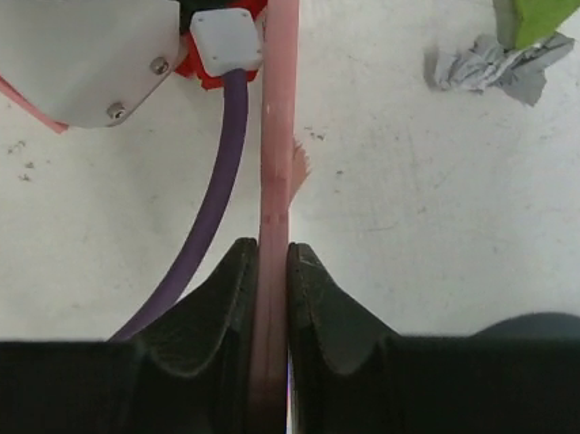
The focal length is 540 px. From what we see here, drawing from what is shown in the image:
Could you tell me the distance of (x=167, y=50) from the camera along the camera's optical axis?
158 millimetres

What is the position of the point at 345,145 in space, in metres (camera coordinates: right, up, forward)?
(0.030, 0.039, 0.287)

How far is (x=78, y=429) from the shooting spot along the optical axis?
3.0cm

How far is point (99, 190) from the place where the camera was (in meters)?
0.278

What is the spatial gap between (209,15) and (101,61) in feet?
0.111

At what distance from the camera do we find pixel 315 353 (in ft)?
0.244

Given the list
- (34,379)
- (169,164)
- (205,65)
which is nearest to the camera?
(34,379)

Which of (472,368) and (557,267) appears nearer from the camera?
(472,368)

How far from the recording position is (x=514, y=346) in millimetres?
34

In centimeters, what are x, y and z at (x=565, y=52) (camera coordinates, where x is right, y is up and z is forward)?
(14.5, 8.7, 27.6)

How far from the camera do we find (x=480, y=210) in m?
0.318

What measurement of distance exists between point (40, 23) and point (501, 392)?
14.5cm

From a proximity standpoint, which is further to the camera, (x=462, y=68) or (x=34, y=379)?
(x=462, y=68)

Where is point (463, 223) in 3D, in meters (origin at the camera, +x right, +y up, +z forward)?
(0.103, -0.003, 0.320)

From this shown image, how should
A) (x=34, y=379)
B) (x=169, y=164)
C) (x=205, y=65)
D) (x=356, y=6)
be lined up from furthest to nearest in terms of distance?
(x=169, y=164)
(x=356, y=6)
(x=205, y=65)
(x=34, y=379)

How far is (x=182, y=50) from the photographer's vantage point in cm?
16.4

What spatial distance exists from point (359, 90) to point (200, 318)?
0.684ft

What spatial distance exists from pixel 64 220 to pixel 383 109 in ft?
0.590

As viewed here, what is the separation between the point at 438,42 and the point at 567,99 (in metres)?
0.085

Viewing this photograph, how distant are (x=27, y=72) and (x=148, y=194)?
5.74 inches

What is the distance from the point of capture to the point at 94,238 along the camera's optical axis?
0.290m

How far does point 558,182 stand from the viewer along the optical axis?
317mm

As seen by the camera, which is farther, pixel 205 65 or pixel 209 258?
pixel 209 258
